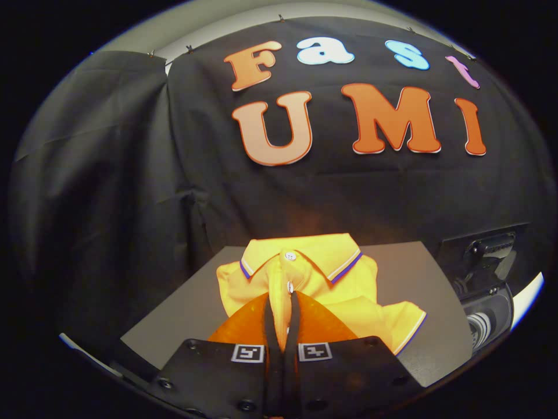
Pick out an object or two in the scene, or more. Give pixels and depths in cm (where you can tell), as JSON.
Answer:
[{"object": "folded yellow polo shirt", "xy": [313, 279]}, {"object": "black cloth wall", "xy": [127, 174], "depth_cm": 55.7}, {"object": "flat grey desk", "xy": [405, 273], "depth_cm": 22.8}]

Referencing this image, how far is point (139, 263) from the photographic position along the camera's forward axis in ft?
2.019

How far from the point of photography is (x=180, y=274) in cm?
74.8

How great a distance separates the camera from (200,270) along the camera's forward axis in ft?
0.995

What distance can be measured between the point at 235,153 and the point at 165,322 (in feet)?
2.425

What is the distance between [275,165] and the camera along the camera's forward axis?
2.420 ft

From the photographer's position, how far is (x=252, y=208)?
2.744 feet

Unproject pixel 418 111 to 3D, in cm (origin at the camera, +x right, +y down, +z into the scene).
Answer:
(52.3, -43.7, 47.9)

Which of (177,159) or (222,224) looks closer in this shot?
(177,159)

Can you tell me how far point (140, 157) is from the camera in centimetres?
59.9

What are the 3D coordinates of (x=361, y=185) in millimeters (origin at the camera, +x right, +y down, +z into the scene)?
(308, -106, 665)

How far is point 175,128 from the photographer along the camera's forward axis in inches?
27.36

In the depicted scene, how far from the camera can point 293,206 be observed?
77.9cm

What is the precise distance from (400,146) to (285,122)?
448 millimetres

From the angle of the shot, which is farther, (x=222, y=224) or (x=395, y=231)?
(x=222, y=224)

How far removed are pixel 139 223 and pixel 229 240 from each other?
0.432 meters

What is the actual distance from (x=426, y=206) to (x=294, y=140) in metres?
0.611
